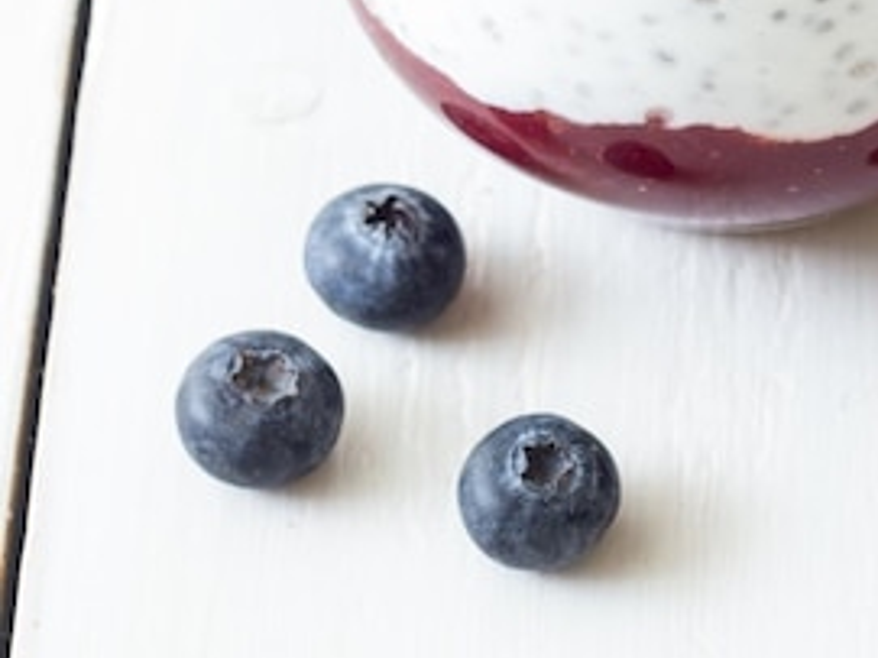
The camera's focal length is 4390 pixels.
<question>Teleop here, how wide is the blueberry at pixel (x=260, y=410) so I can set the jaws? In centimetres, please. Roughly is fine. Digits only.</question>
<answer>2</answer>
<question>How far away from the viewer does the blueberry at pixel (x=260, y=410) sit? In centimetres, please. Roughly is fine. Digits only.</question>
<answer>46</answer>
